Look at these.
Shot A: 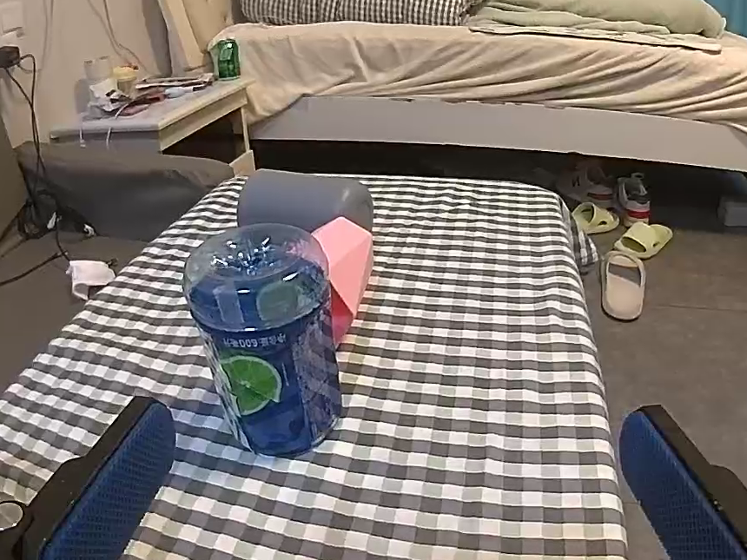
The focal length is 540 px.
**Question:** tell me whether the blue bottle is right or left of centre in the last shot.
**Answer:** left

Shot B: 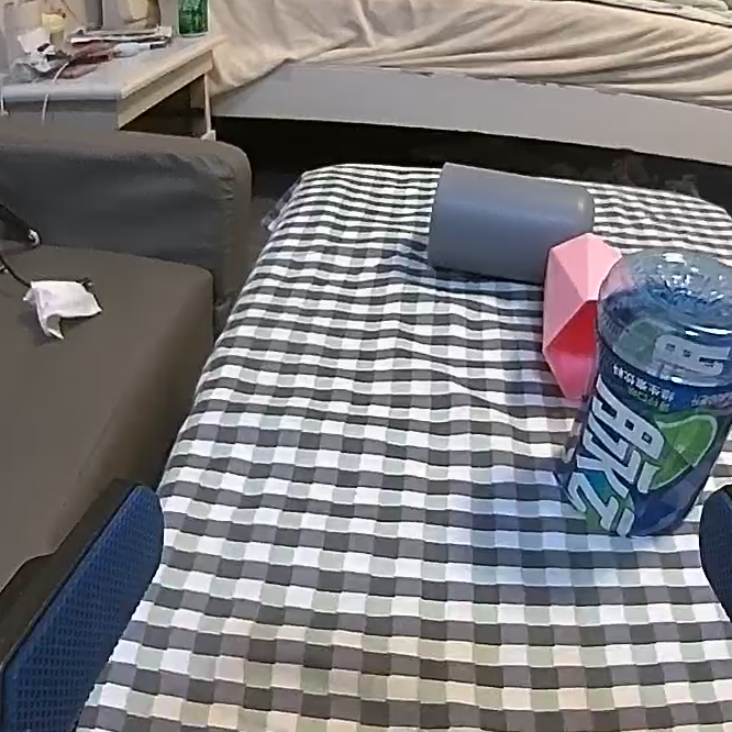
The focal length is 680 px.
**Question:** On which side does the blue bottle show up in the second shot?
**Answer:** right

